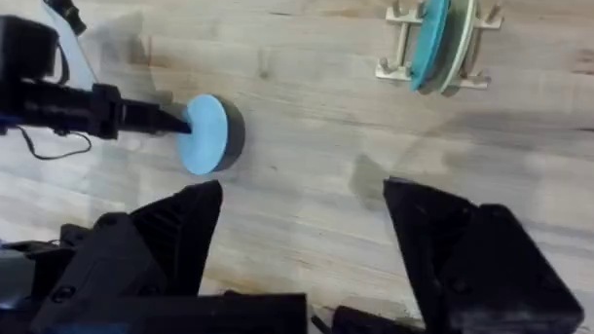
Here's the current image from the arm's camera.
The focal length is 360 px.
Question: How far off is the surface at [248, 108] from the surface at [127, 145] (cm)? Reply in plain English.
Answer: Close to 22.7 cm.

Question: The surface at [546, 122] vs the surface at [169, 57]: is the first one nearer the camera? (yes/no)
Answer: Yes.

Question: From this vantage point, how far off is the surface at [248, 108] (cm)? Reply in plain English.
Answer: 50.9 cm or so.

